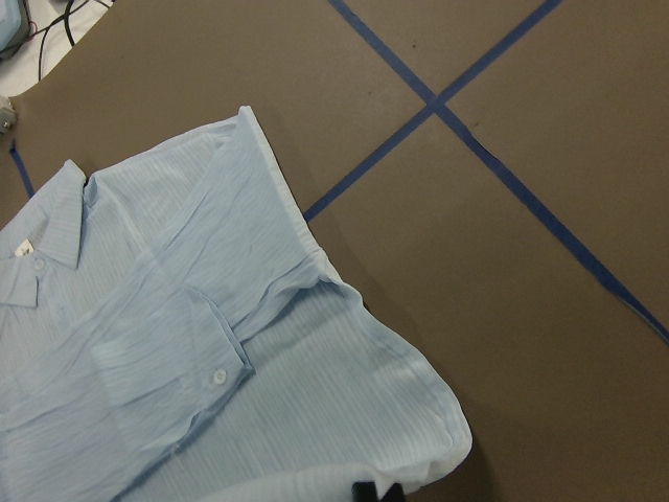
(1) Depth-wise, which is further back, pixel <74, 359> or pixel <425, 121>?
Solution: pixel <74, 359>
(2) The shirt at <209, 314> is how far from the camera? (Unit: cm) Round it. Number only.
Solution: 44
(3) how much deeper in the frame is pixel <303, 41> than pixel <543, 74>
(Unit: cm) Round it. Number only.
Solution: 10
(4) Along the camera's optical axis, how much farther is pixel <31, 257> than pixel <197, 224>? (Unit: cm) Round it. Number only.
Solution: 8
